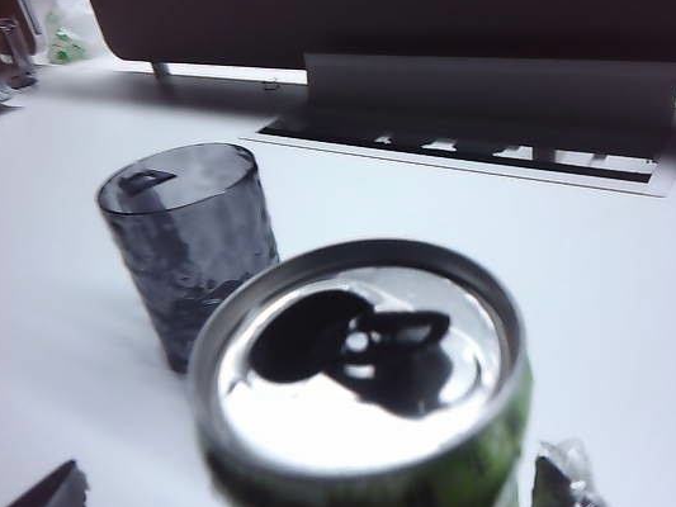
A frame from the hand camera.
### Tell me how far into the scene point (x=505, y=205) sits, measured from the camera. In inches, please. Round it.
16 in

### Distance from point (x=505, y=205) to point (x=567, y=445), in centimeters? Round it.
20 cm

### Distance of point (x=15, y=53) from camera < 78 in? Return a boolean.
True

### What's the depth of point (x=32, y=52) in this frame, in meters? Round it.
1.02 m

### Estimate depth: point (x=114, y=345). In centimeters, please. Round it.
34 cm

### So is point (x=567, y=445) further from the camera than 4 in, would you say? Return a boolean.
True

